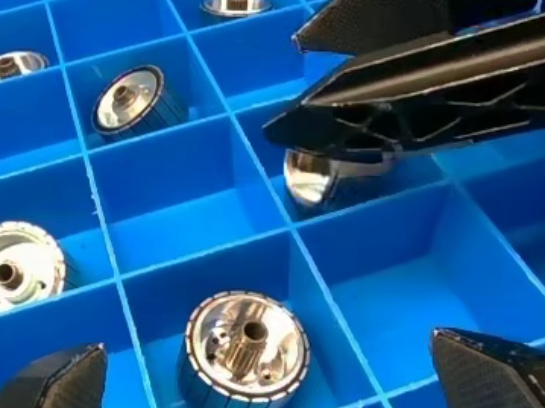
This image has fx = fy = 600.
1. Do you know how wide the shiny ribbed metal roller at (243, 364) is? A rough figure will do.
4 centimetres
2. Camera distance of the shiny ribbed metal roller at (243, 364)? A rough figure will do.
17 centimetres
